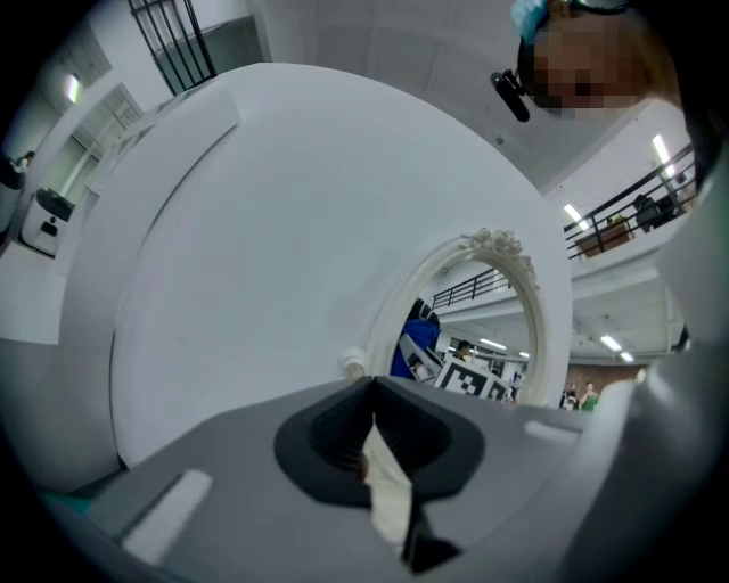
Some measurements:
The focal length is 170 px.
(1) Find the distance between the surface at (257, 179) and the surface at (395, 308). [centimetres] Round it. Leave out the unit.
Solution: 55
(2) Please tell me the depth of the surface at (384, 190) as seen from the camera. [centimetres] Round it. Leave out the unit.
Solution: 44
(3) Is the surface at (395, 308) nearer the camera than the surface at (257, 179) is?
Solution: yes
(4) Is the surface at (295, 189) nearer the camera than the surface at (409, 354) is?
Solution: no
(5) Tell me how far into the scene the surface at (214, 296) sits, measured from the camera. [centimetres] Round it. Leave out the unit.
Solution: 33
